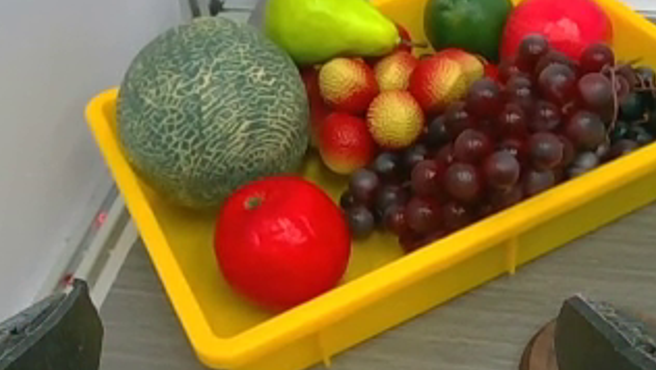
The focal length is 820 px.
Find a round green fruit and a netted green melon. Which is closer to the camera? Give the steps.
Round green fruit: pixel (466, 11), depth ~ 57.1 cm
Netted green melon: pixel (212, 98), depth ~ 46.0 cm
Compare the depths: 46.0 < 57.1
Answer: netted green melon
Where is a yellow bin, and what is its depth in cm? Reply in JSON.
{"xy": [387, 287], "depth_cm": 42.4}
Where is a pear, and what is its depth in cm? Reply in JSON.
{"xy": [322, 17], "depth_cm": 51.3}
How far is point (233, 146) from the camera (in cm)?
46.8
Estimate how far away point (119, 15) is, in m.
0.640
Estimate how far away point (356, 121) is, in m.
0.515
